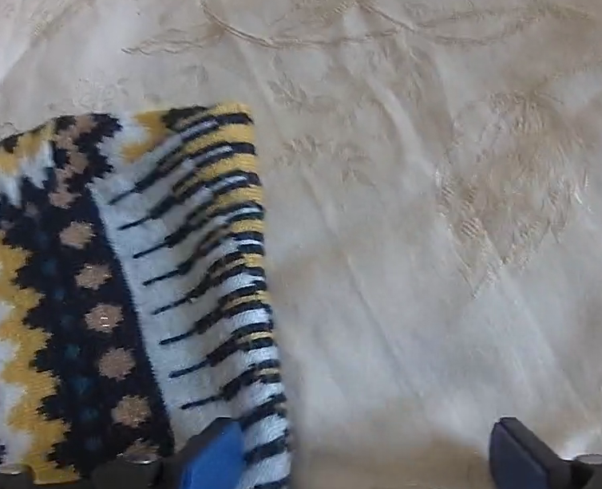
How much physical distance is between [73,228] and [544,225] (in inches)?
6.34

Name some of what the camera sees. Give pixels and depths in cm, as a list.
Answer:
- sweater (0, 329): 19.7 cm

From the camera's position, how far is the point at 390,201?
184 millimetres

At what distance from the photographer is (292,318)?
0.583 ft

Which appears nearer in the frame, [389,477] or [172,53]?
[389,477]

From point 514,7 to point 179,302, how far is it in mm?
148

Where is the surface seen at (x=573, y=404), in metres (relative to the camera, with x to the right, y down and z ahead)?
(0.072, 0.042, 0.143)

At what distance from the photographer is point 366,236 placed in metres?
0.182

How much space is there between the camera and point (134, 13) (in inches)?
10.34

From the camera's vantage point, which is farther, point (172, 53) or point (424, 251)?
point (172, 53)

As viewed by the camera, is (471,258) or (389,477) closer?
(389,477)

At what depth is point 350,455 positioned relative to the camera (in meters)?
0.153

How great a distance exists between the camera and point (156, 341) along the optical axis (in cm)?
18.1

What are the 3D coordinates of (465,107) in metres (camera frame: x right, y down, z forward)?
(0.052, -0.045, 0.185)

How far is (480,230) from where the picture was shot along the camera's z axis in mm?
170

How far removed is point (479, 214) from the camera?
0.172 m

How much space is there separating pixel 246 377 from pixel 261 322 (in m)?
0.017

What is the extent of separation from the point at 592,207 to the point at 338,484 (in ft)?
0.352
